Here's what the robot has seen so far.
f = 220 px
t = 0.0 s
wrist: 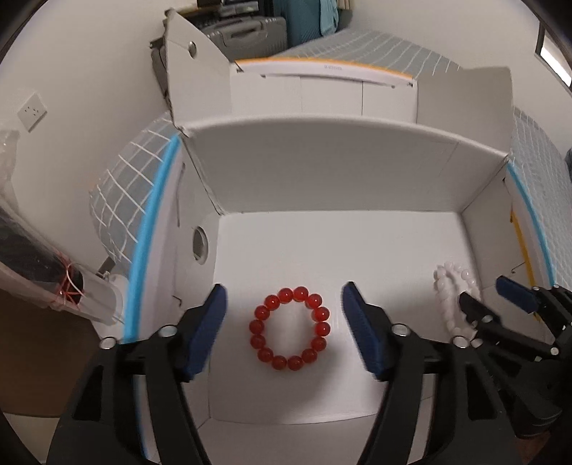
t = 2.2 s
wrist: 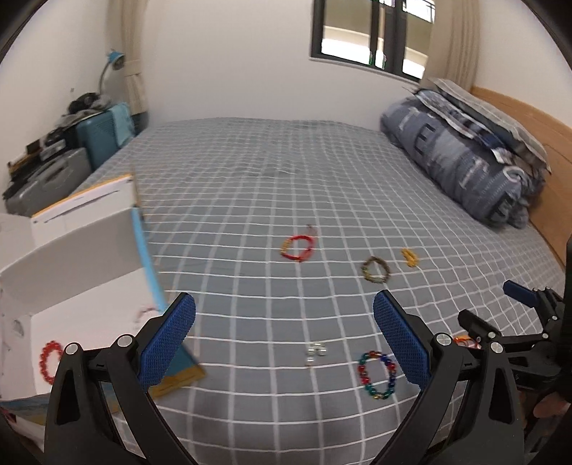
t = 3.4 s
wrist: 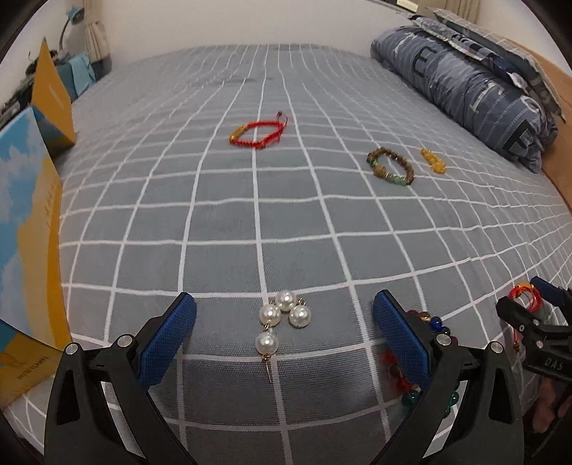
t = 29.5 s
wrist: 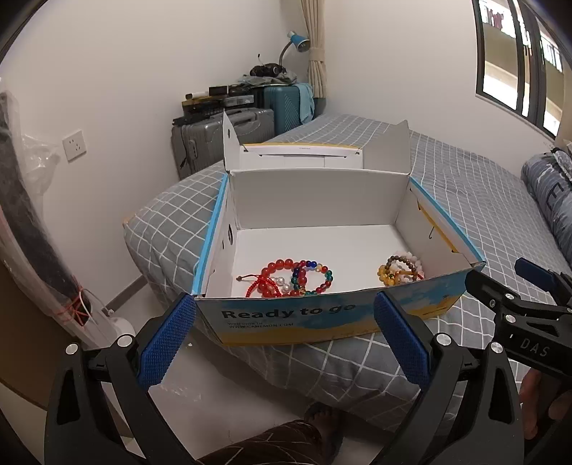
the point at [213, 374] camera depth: 0.677 m
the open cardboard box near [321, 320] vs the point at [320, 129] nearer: The open cardboard box near [321, 320]
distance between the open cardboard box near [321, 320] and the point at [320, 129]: 1.065 m
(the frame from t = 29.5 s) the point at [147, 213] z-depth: 0.479 m
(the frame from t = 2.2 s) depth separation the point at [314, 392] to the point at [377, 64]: 0.802 m
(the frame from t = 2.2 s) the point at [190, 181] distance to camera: 0.634 m
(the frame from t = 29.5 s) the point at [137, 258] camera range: 0.440 m
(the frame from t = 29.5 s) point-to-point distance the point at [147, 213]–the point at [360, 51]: 1.432 m
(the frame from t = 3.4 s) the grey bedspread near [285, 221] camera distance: 0.155 m
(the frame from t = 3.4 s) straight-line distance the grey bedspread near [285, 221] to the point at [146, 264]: 0.100 m
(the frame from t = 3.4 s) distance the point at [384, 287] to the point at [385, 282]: 0.004 m
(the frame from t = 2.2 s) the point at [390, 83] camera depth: 0.980 m
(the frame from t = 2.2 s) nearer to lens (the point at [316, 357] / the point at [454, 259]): The point at [316, 357]
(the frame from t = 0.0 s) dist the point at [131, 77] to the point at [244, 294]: 0.807 m
